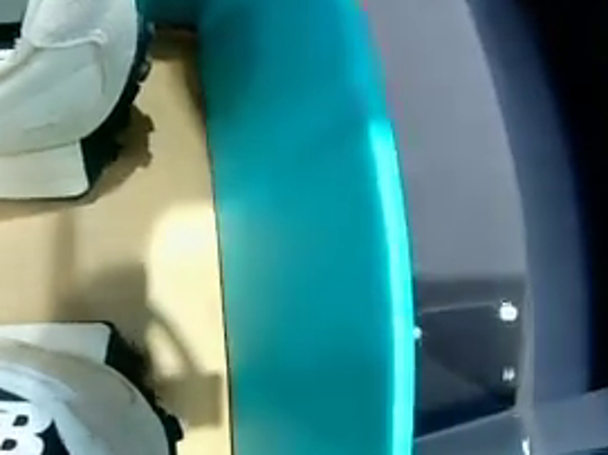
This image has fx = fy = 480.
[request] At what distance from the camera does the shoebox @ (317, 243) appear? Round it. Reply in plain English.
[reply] The distance from the camera to the shoebox @ (317, 243) is 16 cm.
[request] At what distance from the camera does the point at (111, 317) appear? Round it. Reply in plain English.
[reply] The distance from the camera to the point at (111, 317) is 21 cm.
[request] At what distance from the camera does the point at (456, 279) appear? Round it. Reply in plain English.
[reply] The distance from the camera to the point at (456, 279) is 34 cm.
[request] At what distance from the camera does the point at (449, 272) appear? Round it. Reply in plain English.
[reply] The distance from the camera to the point at (449, 272) is 34 cm.
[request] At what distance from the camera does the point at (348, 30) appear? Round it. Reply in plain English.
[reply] The distance from the camera to the point at (348, 30) is 14 cm.
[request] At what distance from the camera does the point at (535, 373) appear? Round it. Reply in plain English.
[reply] The distance from the camera to the point at (535, 373) is 38 cm.
